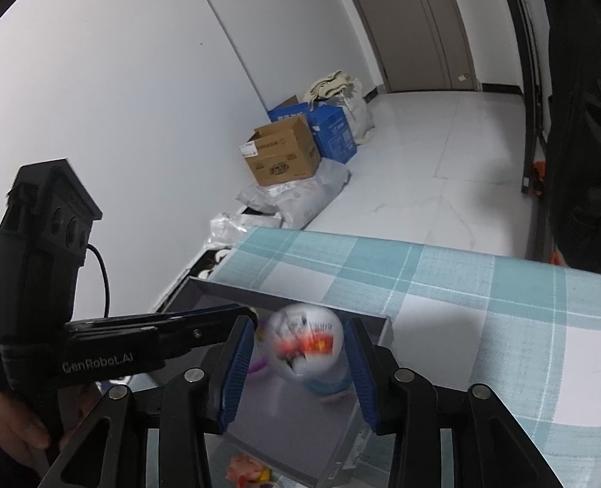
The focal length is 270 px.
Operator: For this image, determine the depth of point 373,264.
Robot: 243 mm
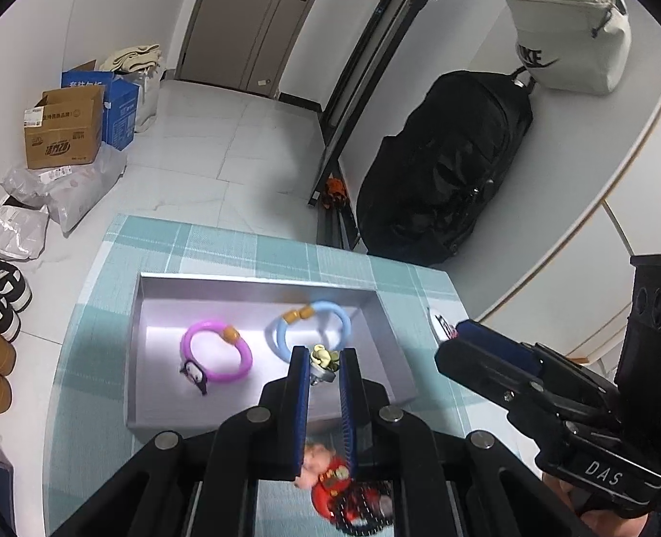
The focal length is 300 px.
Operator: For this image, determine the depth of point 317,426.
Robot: 165 mm
